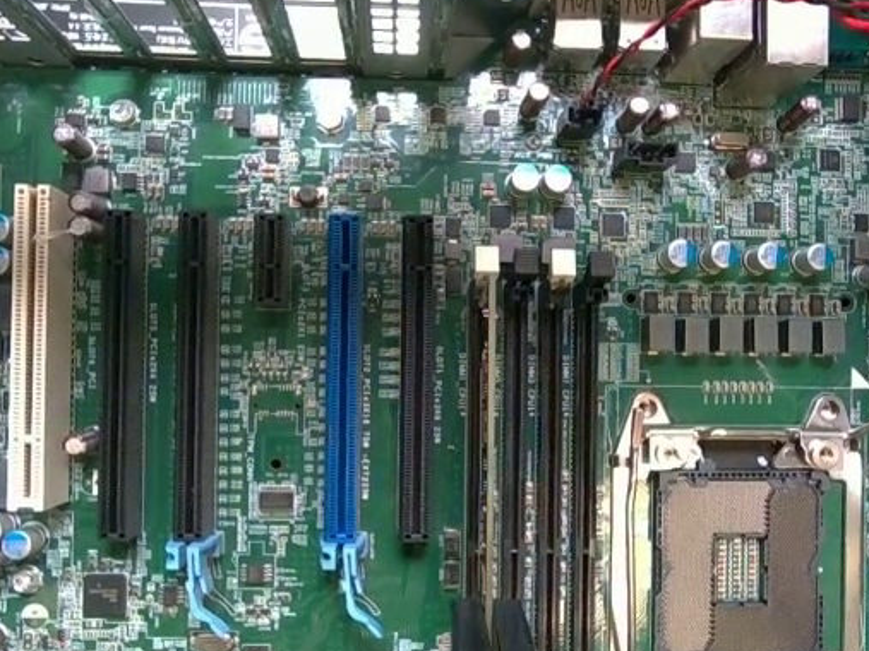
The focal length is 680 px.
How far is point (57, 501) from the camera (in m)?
0.182
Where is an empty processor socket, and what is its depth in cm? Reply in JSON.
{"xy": [737, 566], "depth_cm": 19.9}
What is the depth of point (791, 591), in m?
0.200
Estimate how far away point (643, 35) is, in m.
0.169
